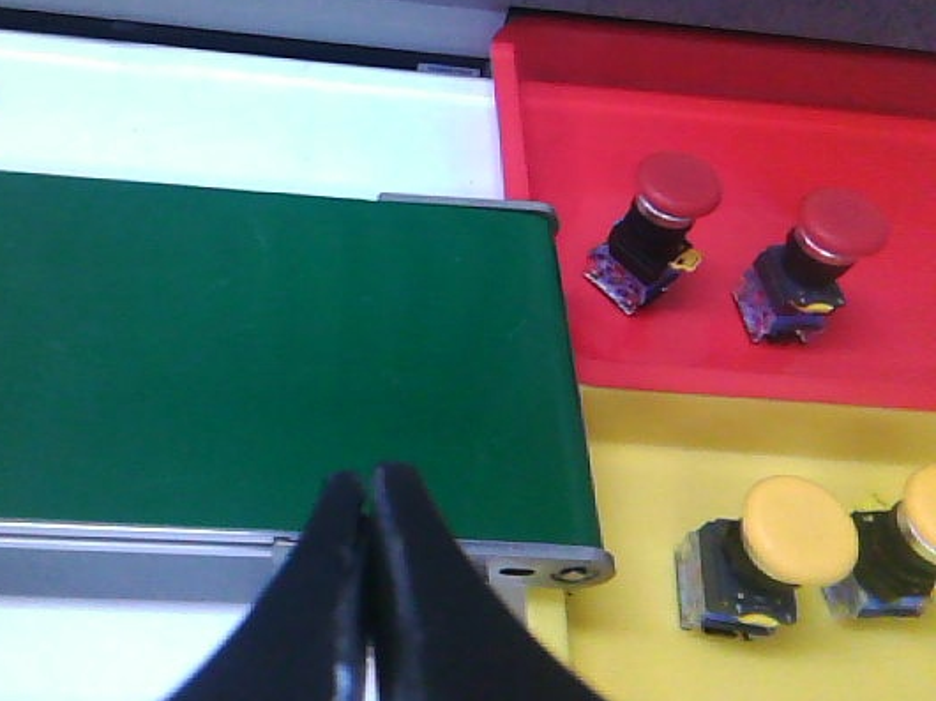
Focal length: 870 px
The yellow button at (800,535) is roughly 3.6 cm across.
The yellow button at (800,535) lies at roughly 28.6 cm from the camera.
